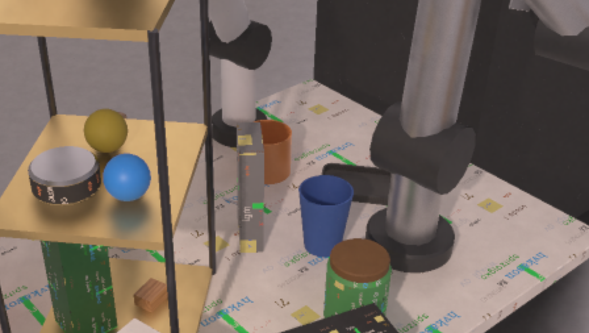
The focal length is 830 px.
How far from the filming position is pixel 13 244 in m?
1.329

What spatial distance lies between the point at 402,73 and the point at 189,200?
925 mm

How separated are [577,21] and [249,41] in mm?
561

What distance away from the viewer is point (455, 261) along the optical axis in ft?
4.374

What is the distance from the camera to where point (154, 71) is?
799 millimetres

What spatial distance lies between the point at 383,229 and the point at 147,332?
19.98 inches

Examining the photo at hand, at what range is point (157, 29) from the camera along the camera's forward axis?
2.570 ft

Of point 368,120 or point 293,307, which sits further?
point 368,120

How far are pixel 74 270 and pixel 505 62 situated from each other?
50.51 inches

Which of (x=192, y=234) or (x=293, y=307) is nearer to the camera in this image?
(x=293, y=307)

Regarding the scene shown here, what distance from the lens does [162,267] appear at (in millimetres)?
1276

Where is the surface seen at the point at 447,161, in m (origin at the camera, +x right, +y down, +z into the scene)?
(0.215, -0.007, 1.200)

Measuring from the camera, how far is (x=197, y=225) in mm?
1386

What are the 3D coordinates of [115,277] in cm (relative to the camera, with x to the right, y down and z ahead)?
(-27.4, 16.9, 125.4)

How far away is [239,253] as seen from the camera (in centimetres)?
133.0

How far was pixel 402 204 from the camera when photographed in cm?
127.3
